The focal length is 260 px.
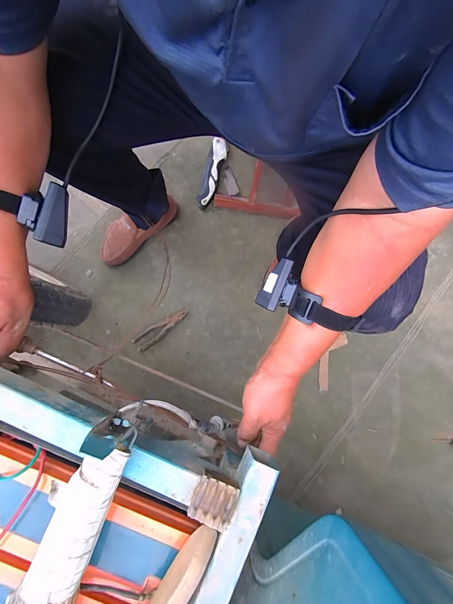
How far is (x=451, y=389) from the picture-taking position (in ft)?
2.501

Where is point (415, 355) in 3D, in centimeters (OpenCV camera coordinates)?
(55.4, 15.7, 77.0)

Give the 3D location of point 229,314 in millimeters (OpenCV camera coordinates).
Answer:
(9, 35, 742)

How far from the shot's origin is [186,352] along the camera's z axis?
724mm

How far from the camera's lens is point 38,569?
0.670 ft

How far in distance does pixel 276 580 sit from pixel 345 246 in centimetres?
34.8

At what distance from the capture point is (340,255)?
0.274m

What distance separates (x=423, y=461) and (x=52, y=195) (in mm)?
1016

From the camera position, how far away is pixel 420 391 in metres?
0.757

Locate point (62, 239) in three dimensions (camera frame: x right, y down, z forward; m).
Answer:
(-0.197, -0.076, 0.318)

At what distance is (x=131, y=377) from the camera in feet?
2.291

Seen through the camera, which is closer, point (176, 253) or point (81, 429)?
point (81, 429)

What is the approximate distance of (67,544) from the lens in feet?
0.667

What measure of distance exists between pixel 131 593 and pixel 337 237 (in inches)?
15.90

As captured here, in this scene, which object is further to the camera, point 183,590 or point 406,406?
point 406,406

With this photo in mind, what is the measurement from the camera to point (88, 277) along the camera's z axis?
0.739 m

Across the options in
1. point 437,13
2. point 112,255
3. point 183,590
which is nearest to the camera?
point 437,13

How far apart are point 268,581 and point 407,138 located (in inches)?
16.99

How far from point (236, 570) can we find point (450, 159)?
1.244 ft

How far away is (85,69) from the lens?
1.025ft

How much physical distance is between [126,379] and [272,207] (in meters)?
0.628

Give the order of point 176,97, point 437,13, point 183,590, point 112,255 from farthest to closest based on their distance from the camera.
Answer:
point 112,255, point 176,97, point 183,590, point 437,13

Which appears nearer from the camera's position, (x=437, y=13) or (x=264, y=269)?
(x=437, y=13)
